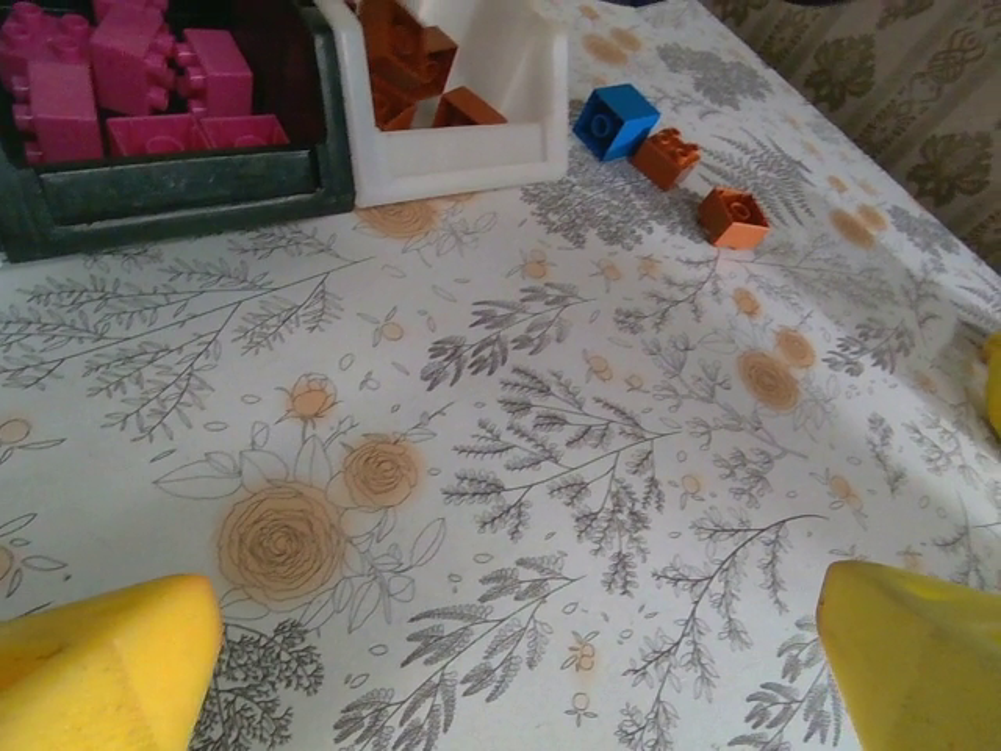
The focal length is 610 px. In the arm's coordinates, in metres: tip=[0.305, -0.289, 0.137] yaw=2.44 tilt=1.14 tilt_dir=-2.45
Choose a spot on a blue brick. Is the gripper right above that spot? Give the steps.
Blue brick: pixel (613, 119)
Going straight down, the gripper lands at: (377, 715)
Error right in the picture ≈ 0.098 m
Error up in the picture ≈ 0.325 m
Picture right, in the arm's axes = (cos(yaw), sin(yaw)) = (cos(2.44), sin(2.44)) = (-0.764, 0.645)
Picture up, in the arm's axes = (-sin(yaw), cos(yaw)) = (-0.645, -0.764)
Move = error right * picture right + error up * picture up = 0.098 * (-0.764, 0.645) + 0.325 * (-0.645, -0.764) = (-0.284, -0.185) m
New position = tip + move = (0.305, -0.289) + (-0.284, -0.185) = (0.021, -0.474) m
Length of the move = sqrt((-0.284)^2 + (-0.185)^2) = 0.339 m
Lined up (within 0.02 m)? 0.339 >= 0.02, so no
